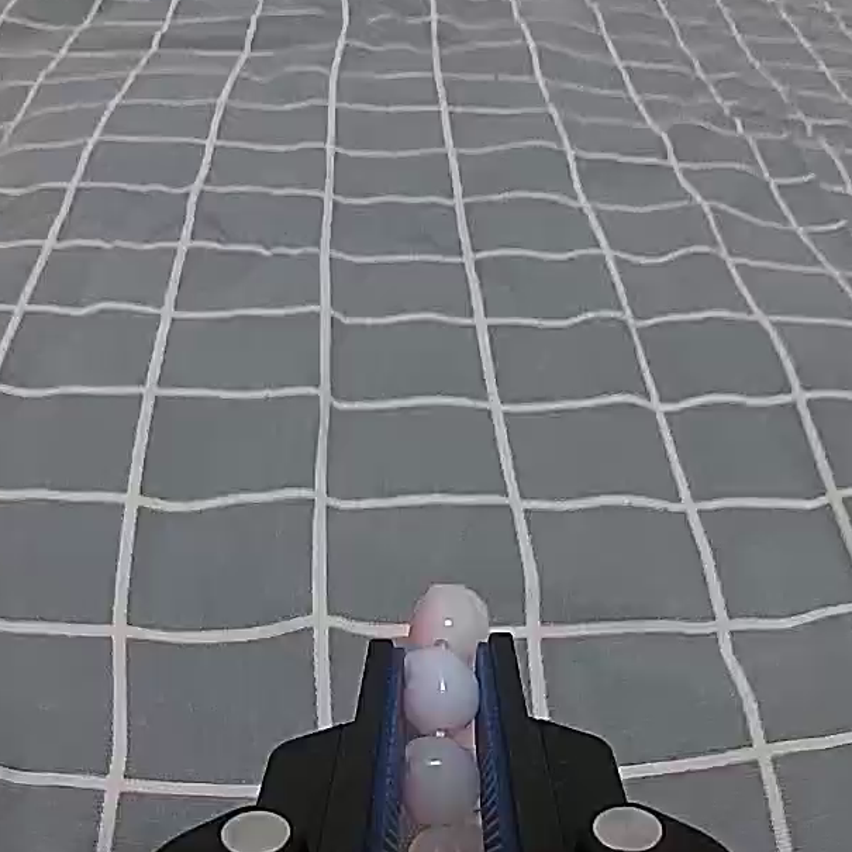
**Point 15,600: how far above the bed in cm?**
0.0 cm

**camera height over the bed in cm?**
17.5 cm

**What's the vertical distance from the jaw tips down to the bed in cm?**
5.3 cm

